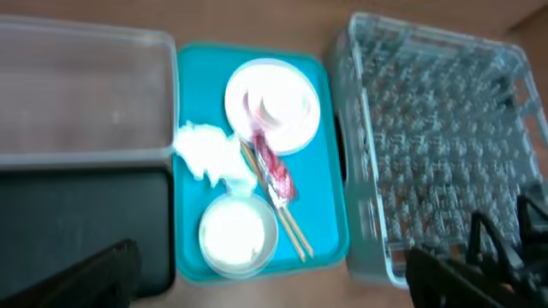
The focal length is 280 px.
The side offset from the fingertips to the black tray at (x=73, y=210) works out to 292 mm to the left.
Measured from the fingertips, the tissue is 353 mm away.
Measured along the approach axis, the fingertips are short of the black tray by 250 mm.
